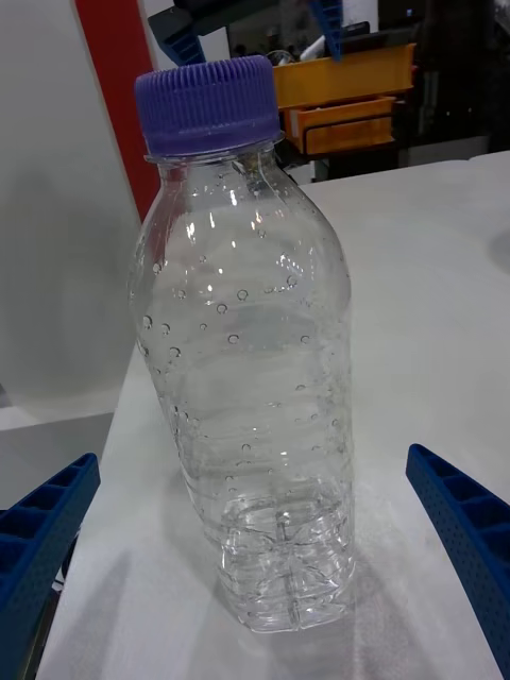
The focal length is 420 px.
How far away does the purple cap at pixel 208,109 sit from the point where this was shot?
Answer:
8.2 centimeters
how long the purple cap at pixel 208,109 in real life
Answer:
2.9 centimeters
